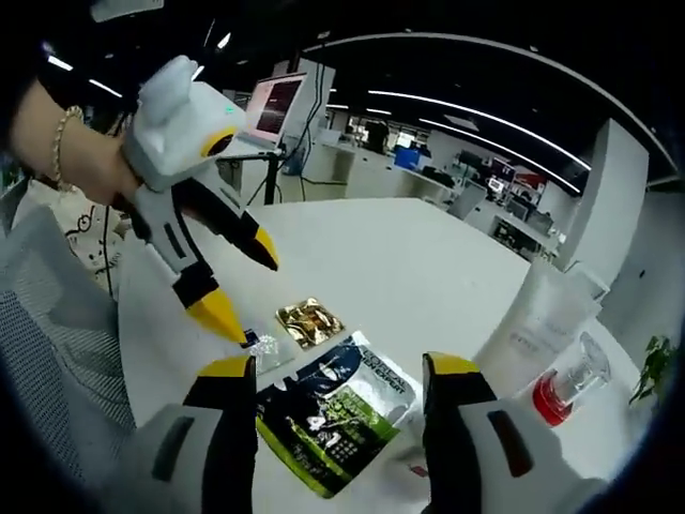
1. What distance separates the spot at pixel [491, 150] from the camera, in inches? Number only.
169.6
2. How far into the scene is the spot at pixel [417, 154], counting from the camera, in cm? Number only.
252.0
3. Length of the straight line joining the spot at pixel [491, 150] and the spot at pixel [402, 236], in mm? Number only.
5886
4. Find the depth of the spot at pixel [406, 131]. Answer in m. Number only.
5.139
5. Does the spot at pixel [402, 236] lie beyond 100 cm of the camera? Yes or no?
No
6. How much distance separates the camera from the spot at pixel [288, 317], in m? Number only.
0.267
